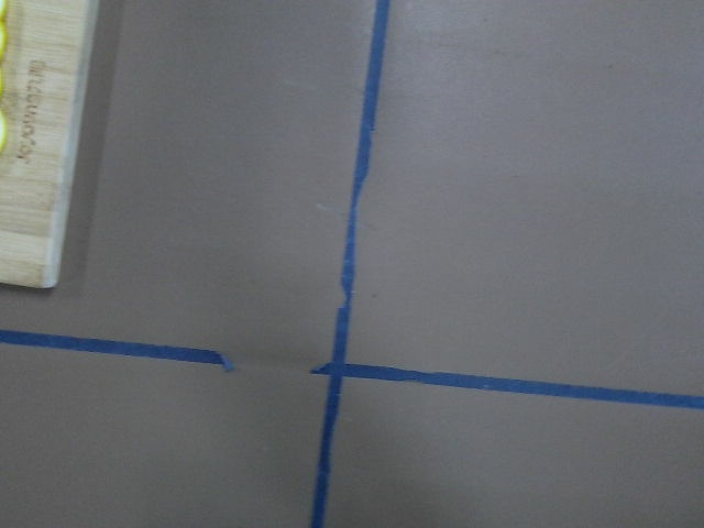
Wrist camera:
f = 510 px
Estimate depth: the point at (x=116, y=209). (Unit: mm)

366 mm

What's the distance from my viewpoint to the point at (x=600, y=285) (mm)?

383 mm

Next, the distance between the point at (x=14, y=47) and the point at (x=116, y=209). (Unit: mm)

123 mm

Quick one: depth of the point at (x=64, y=477) (mm)?

372 mm

How far is the point at (x=382, y=89) from the point at (x=64, y=477) (mm)?

368 mm

